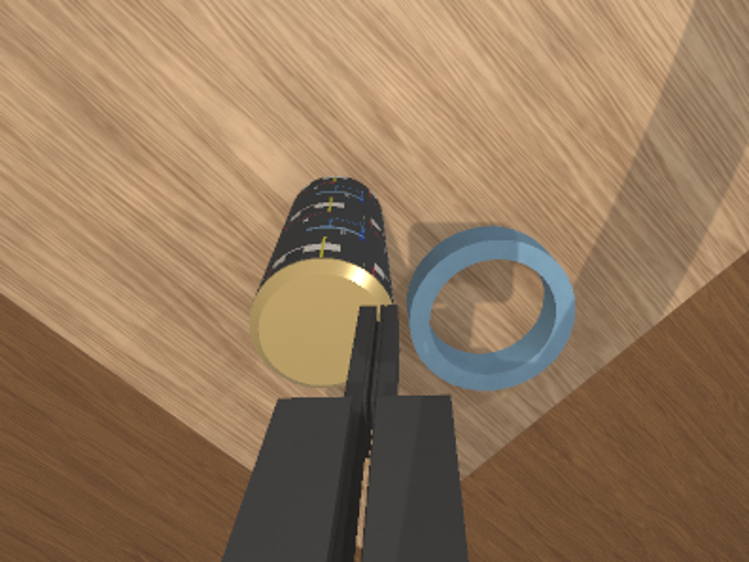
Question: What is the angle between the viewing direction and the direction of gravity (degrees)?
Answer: 24 deg

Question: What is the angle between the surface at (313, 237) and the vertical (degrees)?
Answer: 0 deg

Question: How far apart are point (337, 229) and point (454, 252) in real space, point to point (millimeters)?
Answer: 104 millimeters

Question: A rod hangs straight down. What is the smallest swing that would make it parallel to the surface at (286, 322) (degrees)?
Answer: 90 deg

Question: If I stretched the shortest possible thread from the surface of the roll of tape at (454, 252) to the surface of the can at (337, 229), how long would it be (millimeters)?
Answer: 31 millimeters

